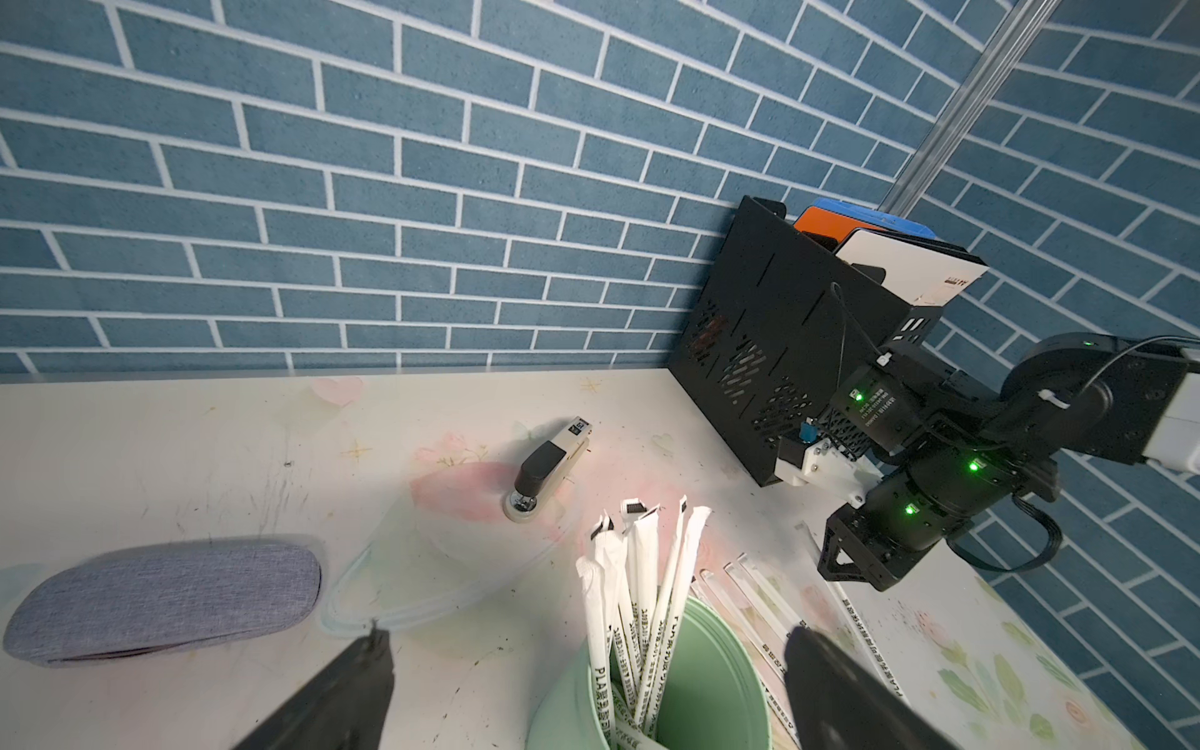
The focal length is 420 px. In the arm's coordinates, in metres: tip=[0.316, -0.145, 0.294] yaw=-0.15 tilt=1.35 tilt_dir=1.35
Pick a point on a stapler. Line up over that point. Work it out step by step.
Stapler: at (551, 460)
Going straight down, the gripper lands: below the picture
Error right in the picture ≈ 0.032 m
Error up in the picture ≈ 0.252 m
Picture right, in the arm's axes = (cos(yaw), sin(yaw)) = (cos(-0.15), sin(-0.15)) = (0.989, -0.149)
Picture up, in the arm's axes = (-sin(yaw), cos(yaw)) = (0.149, 0.989)
Move = error right * picture right + error up * picture up = 0.032 * (0.989, -0.149) + 0.252 * (0.149, 0.989) = (0.069, 0.244) m
Goal = tip + move = (0.316, -0.145) + (0.069, 0.244) = (0.385, 0.099) m
Length of the move = sqrt(0.069^2 + 0.244^2) = 0.254 m
Lined up before moving (within 0.02 m)? 0.254 >= 0.02, so no
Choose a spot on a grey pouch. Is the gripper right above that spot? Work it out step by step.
Grey pouch: at (163, 597)
Going straight down, the gripper lands: below the picture
Error right in the picture ≈ -0.224 m
Error up in the picture ≈ 0.099 m
Picture right, in the arm's axes = (cos(yaw), sin(yaw)) = (cos(-0.15), sin(-0.15)) = (0.989, -0.149)
Picture up, in the arm's axes = (-sin(yaw), cos(yaw)) = (0.149, 0.989)
Move = error right * picture right + error up * picture up = -0.224 * (0.989, -0.149) + 0.099 * (0.149, 0.989) = (-0.207, 0.131) m
Goal = tip + move = (0.316, -0.145) + (-0.207, 0.131) = (0.109, -0.014) m
Length of the move = sqrt((-0.207)^2 + 0.131^2) = 0.245 m
Lined up (within 0.02 m)? 0.245 >= 0.02, so no
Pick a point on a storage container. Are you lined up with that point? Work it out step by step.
Storage container: at (695, 682)
Going straight down, the gripper lands: below the picture
Error right in the picture ≈ 0.115 m
Error up in the picture ≈ 0.049 m
Picture right, in the arm's axes = (cos(yaw), sin(yaw)) = (cos(-0.15), sin(-0.15)) = (0.989, -0.149)
Picture up, in the arm's axes = (-sin(yaw), cos(yaw)) = (0.149, 0.989)
Move = error right * picture right + error up * picture up = 0.115 * (0.989, -0.149) + 0.049 * (0.149, 0.989) = (0.121, 0.031) m
Goal = tip + move = (0.316, -0.145) + (0.121, 0.031) = (0.437, -0.114) m
Length of the move = sqrt(0.121^2 + 0.031^2) = 0.125 m
Lined up (within 0.02 m)? 0.125 >= 0.02, so no
